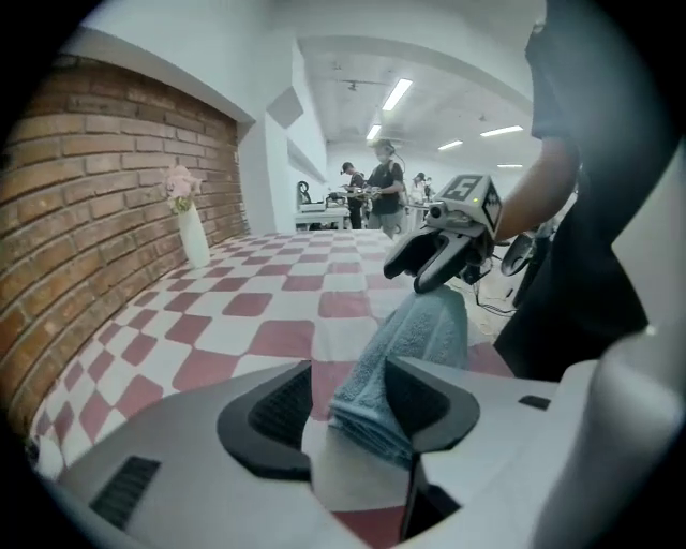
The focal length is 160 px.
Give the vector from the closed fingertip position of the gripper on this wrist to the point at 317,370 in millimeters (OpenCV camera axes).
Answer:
(-40, 48, 53)

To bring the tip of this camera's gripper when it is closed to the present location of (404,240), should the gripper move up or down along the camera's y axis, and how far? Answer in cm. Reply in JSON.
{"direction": "up", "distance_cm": 11.5}

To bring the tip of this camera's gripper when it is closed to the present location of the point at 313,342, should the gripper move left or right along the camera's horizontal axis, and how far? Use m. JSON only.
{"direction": "left", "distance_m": 0.050}

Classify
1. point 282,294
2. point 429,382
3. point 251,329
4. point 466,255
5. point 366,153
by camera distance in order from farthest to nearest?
point 366,153 → point 282,294 → point 251,329 → point 466,255 → point 429,382

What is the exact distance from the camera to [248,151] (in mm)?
736

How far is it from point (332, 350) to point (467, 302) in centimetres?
175.6

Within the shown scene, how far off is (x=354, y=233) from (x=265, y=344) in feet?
2.002

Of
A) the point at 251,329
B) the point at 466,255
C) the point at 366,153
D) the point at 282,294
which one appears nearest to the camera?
the point at 466,255

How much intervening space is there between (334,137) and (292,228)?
197.13 inches

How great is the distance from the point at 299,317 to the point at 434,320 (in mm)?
185

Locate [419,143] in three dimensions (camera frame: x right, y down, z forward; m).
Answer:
(2.214, -4.114, 3.828)

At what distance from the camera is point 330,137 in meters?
4.152

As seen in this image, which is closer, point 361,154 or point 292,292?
point 292,292

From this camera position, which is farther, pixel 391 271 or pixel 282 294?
pixel 282 294

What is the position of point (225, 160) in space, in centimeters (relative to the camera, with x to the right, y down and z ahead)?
(-66.0, -64.5, 64.4)

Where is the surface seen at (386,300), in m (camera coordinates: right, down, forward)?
(0.068, 0.039, 0.273)

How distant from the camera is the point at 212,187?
1.937 feet

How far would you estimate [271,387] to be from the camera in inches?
2.72

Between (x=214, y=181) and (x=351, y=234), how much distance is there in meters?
0.735

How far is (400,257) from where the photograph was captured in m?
0.241

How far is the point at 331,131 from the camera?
3783mm

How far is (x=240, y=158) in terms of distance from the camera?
0.747 m

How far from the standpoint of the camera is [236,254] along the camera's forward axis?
503 mm

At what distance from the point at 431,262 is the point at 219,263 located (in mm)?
573

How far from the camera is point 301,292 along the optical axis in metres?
0.300

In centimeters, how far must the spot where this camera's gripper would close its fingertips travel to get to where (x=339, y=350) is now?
8.7

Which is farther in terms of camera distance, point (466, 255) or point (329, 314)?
point (329, 314)
